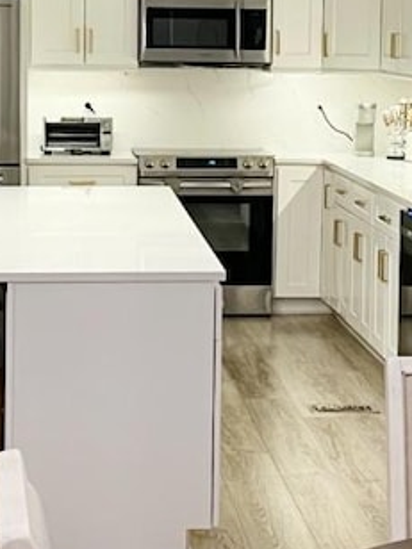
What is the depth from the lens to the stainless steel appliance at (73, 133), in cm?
817.2
